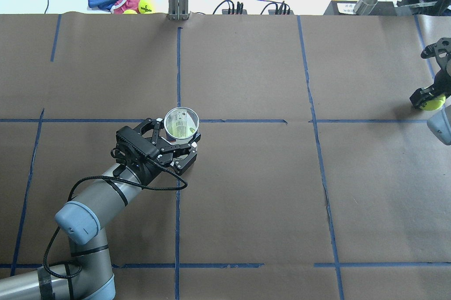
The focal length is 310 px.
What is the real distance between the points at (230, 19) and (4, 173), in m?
0.845
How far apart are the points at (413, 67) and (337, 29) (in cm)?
26.3
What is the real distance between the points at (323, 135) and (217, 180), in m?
0.342
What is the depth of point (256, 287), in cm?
73.9
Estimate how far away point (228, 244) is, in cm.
77.4
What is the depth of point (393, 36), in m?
1.019
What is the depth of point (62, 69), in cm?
94.9
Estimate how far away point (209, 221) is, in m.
0.794
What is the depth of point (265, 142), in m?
0.873
